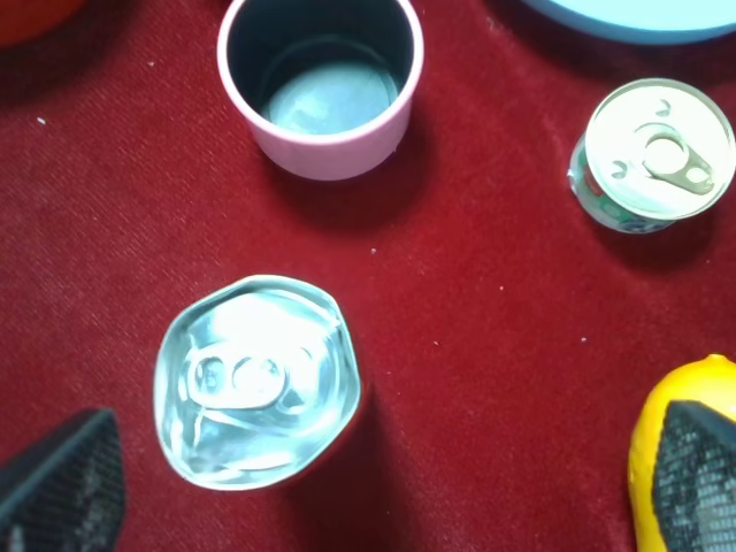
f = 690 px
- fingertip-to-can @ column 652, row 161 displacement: right by 123 millimeters, up by 5 millimeters and forward by 206 millimeters
